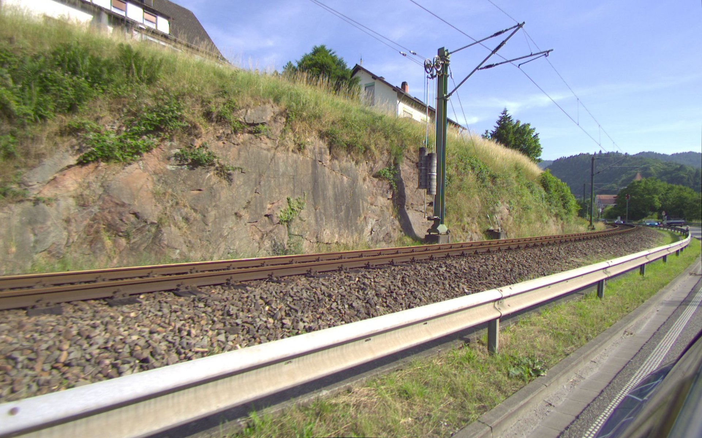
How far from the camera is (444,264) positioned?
6469mm

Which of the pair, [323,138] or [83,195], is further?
[323,138]

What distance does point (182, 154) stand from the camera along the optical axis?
8670 mm

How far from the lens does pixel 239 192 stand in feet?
30.8

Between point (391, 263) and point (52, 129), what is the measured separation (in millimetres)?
7097

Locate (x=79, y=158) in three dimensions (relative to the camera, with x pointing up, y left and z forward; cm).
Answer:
(108, 535, 726)

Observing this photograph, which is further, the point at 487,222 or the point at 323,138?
the point at 487,222

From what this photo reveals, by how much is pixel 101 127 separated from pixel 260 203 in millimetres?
3868

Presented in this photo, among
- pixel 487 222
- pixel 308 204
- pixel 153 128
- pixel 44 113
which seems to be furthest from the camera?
pixel 487 222

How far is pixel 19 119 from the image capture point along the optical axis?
6748 millimetres

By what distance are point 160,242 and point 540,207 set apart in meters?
25.2

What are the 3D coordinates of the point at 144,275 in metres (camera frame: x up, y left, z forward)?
(-0.88, 3.08, 5.52)

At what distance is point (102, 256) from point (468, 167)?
16625 mm

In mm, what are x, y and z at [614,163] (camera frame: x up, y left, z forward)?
(5264, -28645, 38769)

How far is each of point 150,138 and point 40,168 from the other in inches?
84.7

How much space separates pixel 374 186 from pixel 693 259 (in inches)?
460

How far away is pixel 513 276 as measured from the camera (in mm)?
7173

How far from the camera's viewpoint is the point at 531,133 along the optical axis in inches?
1943

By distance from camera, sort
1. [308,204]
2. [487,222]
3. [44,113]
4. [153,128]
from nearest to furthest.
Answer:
[44,113] < [153,128] < [308,204] < [487,222]

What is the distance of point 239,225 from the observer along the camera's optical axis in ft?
30.4

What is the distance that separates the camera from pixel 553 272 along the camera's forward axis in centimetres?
798

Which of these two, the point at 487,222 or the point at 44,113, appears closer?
the point at 44,113

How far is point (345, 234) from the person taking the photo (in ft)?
37.0
